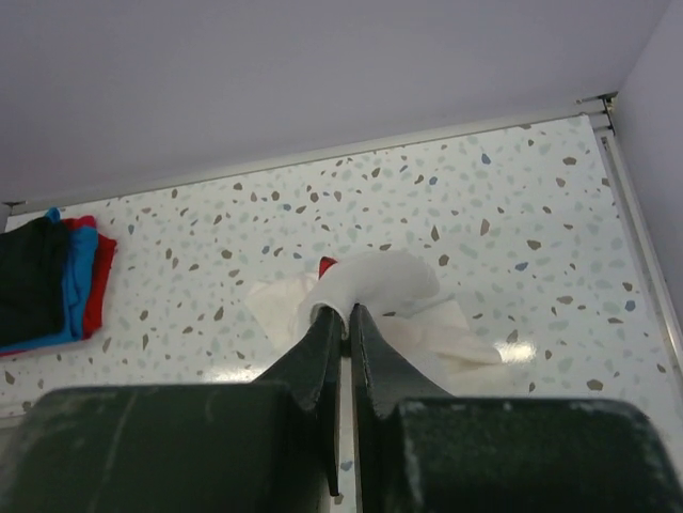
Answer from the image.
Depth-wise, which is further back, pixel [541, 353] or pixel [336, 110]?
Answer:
Pixel [336, 110]
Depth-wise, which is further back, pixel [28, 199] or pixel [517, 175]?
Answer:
Pixel [28, 199]
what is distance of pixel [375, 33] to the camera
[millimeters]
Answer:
531mm
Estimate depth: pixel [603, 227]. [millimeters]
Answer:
596mm
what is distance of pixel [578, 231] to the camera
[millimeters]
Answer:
601mm
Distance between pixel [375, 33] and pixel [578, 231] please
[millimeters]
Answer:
393mm
